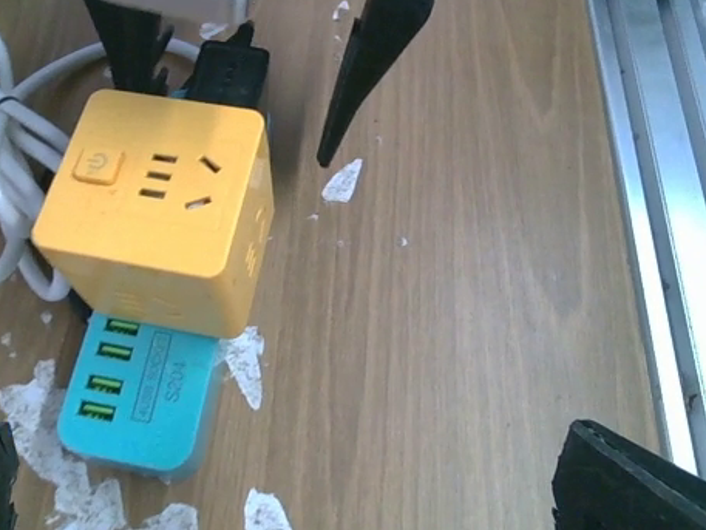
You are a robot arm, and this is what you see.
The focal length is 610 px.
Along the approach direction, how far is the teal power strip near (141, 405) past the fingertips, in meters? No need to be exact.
about 0.10 m
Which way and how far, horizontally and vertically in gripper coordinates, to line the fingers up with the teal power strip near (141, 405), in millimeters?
left: 48 mm and down: 70 mm
